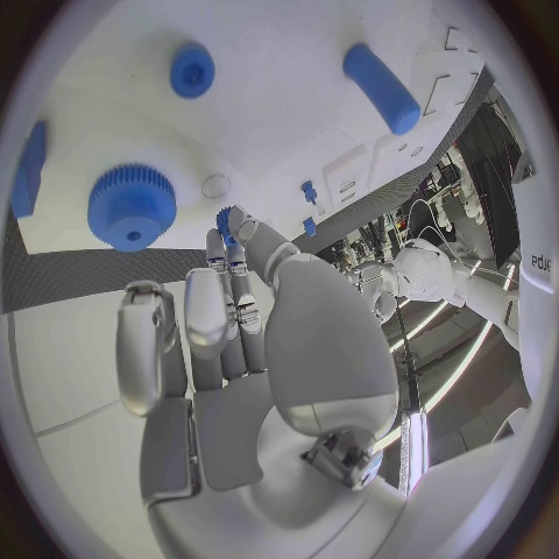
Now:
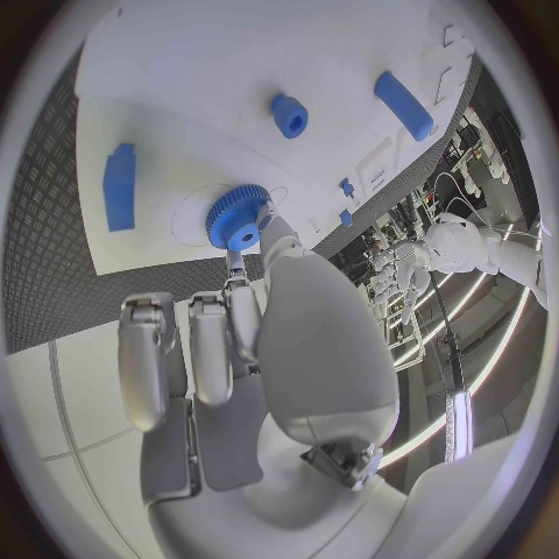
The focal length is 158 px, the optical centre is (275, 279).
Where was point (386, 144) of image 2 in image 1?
[360, 151]
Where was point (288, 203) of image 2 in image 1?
[233, 197]
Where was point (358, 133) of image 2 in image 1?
[325, 126]
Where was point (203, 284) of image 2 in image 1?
[143, 275]
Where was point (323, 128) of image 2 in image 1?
[274, 107]
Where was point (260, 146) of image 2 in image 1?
[182, 118]
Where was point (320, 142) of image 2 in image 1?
[271, 126]
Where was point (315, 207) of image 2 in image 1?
[270, 208]
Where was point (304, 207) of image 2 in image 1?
[256, 206]
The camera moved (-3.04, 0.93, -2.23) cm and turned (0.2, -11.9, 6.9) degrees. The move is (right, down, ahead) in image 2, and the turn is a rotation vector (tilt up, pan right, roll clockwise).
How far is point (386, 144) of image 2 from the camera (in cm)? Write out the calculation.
In image 1: (360, 151)
Lens distortion: too large to triangulate
Depth by eye ≈ 13.2 cm
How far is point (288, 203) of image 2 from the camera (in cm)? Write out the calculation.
In image 1: (233, 197)
Lens distortion: too large to triangulate
Depth by eye ≈ 16.1 cm
